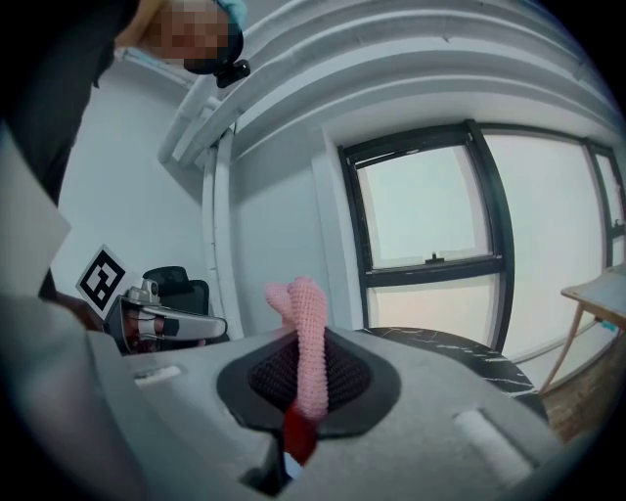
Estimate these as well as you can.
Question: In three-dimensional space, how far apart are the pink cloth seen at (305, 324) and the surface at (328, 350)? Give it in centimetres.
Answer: 2.3

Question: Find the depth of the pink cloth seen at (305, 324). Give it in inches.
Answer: 3.7

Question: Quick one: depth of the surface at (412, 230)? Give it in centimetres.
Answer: 80.0

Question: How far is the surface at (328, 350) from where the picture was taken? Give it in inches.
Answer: 3.3

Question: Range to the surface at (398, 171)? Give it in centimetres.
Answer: 78.4

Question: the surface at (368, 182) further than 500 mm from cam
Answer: yes

